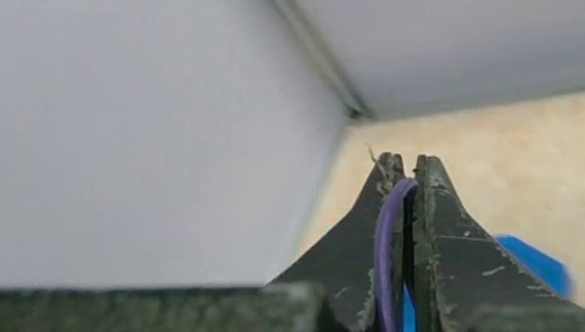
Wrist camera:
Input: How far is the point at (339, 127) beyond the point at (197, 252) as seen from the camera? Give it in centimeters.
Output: 24.4 cm
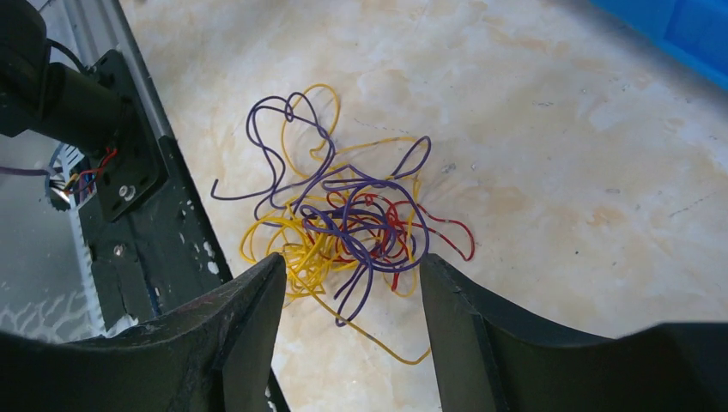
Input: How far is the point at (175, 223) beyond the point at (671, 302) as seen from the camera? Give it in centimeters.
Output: 13.5 cm
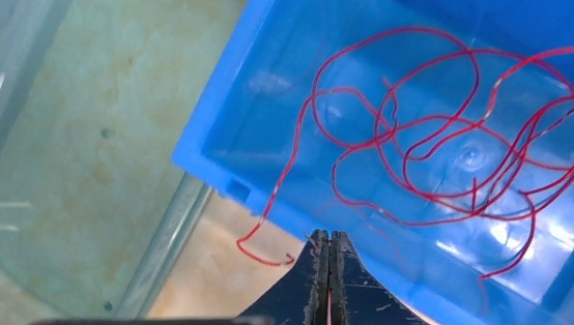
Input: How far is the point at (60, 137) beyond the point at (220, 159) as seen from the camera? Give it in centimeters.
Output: 15.4 cm
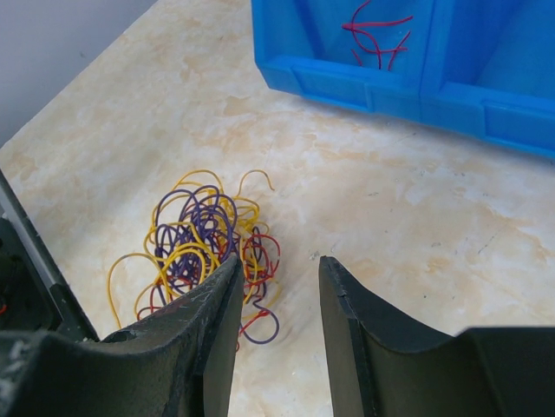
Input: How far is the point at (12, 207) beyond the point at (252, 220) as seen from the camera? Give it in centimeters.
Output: 17.5 cm
